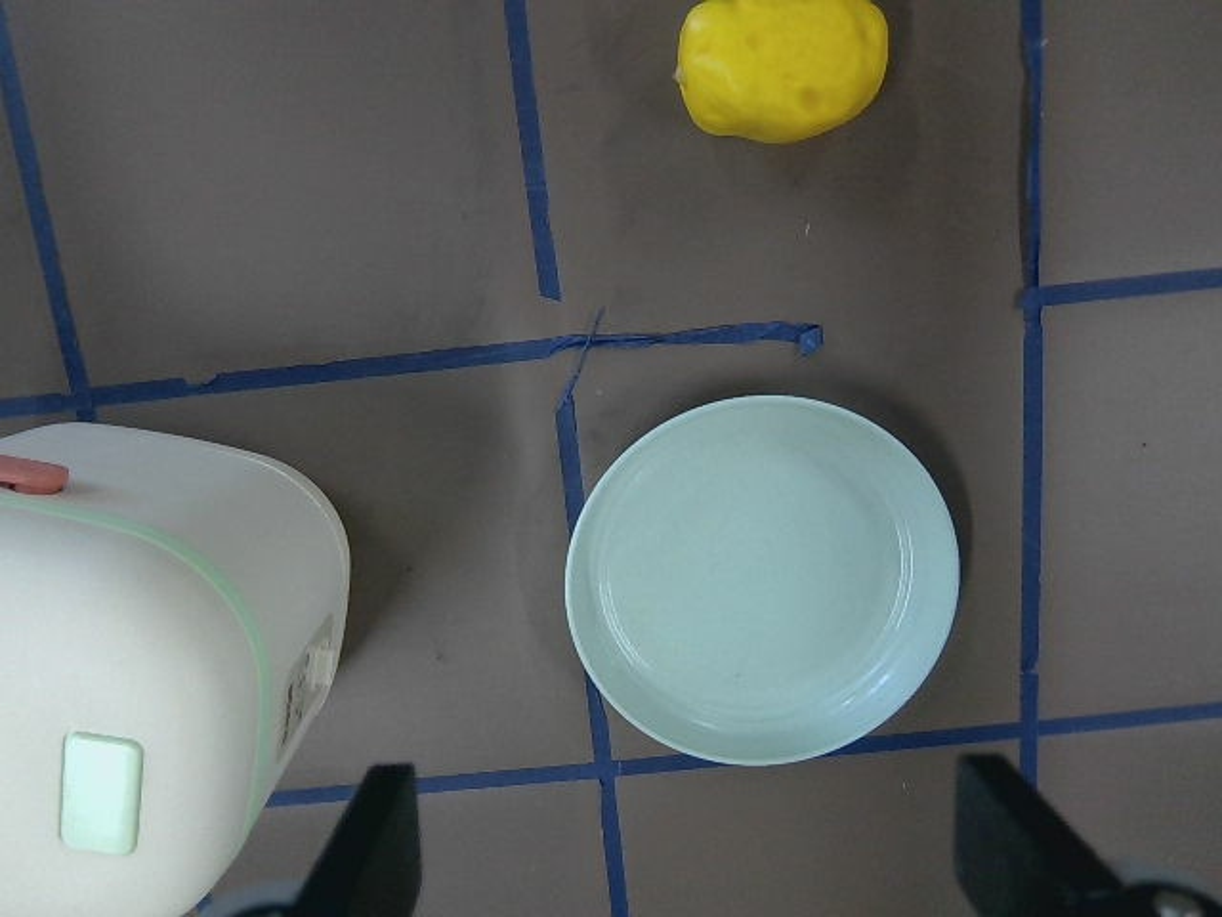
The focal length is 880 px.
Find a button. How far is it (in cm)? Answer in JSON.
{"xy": [104, 765], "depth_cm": 29.3}
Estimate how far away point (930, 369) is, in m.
0.45
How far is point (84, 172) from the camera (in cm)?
42.5
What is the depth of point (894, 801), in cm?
50.5
